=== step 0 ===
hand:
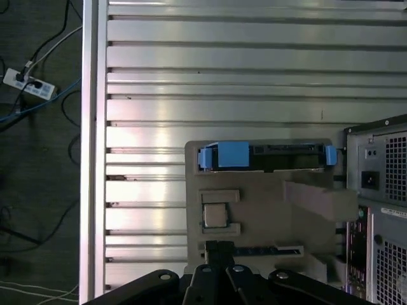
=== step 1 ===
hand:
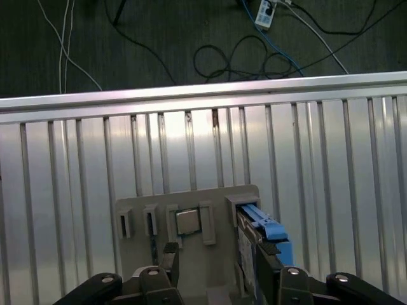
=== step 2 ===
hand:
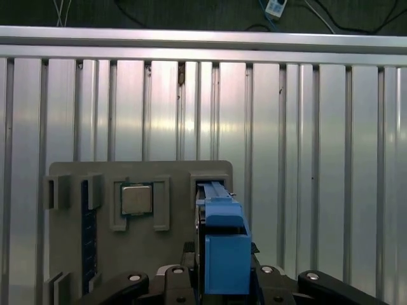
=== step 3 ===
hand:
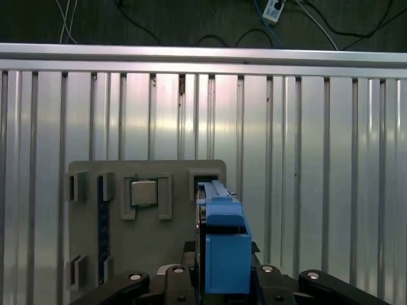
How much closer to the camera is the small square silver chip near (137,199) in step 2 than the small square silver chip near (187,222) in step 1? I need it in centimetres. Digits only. 7.8
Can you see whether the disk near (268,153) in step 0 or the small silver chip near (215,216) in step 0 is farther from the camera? small silver chip
